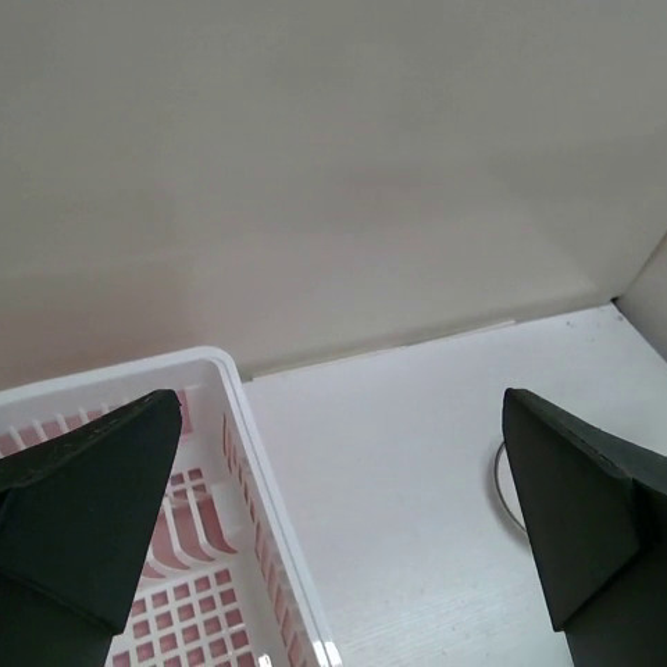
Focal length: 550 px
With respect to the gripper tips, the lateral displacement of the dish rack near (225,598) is 12.0 cm left.
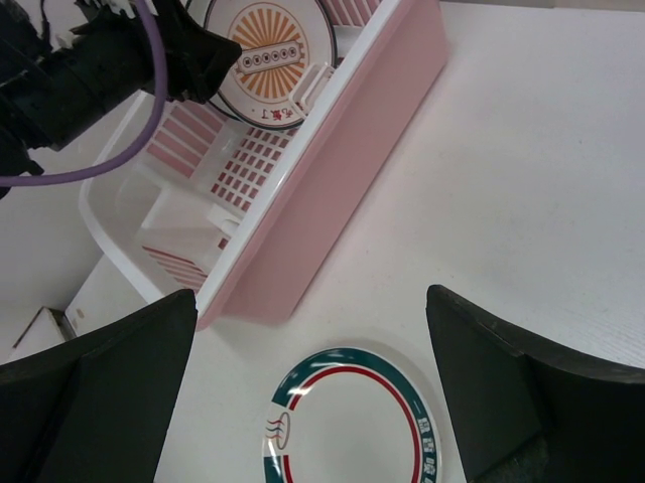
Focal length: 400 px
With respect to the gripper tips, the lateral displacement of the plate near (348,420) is 2.8 cm right.
